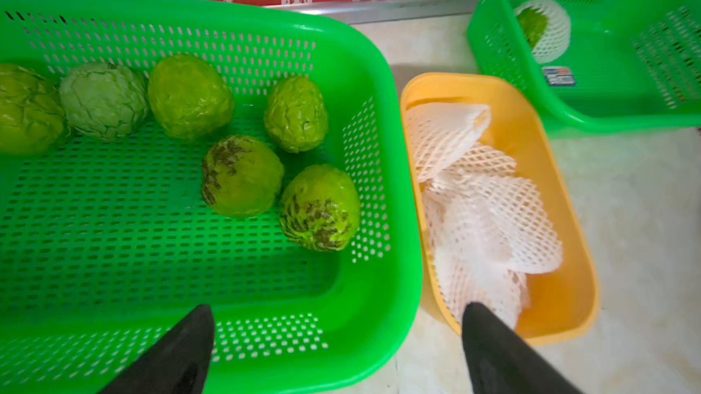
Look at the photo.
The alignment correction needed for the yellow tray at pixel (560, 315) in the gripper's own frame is 7.9 in right and 5.5 in down.
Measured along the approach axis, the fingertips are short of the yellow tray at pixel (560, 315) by 4.0 in.
